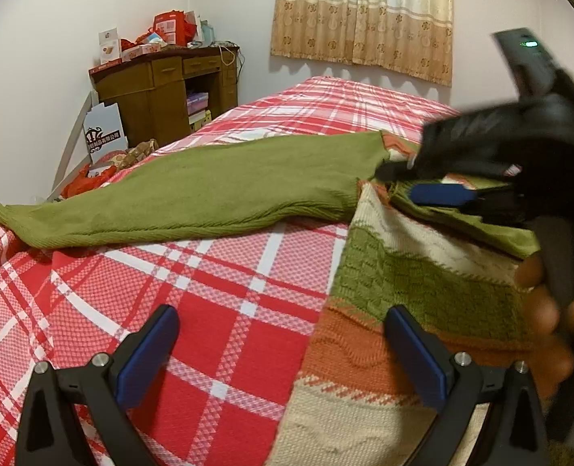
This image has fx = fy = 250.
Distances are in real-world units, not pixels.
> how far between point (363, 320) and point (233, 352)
about 5.6 cm
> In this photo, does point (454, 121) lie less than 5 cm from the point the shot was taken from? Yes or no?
no
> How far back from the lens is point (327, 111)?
about 39.0 cm
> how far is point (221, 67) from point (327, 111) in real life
about 164.2 cm
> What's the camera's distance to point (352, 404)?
about 7.2 cm
